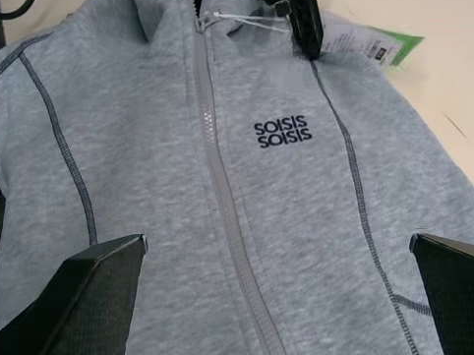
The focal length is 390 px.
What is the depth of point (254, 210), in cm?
25.1
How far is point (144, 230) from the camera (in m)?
0.23
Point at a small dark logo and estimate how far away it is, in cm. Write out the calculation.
Pixel: (284, 132)
Endpoints: (257, 136), (308, 126)
Size in the image = √((308 - 257)² + (136 - 126)²) = 52 px
Actual size ≈ 4.0 cm
Distance = focal length × actual size / size in the image = 390 × 4.0 / 52 = 30.0 cm
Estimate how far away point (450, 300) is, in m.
0.08
